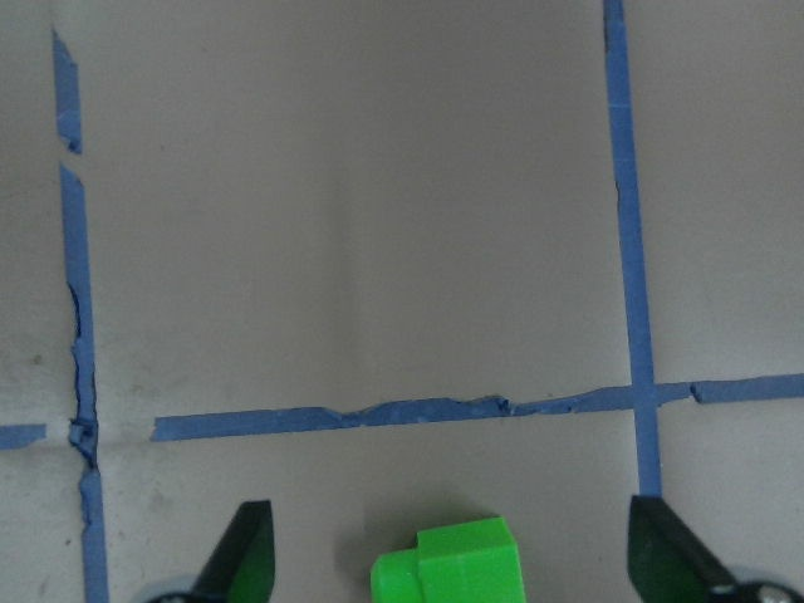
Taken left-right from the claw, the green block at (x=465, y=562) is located 1.0 centimetres right.
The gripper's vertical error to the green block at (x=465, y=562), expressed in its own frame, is 4.5 centimetres down.
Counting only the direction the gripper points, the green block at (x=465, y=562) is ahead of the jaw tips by 5.5 centimetres.
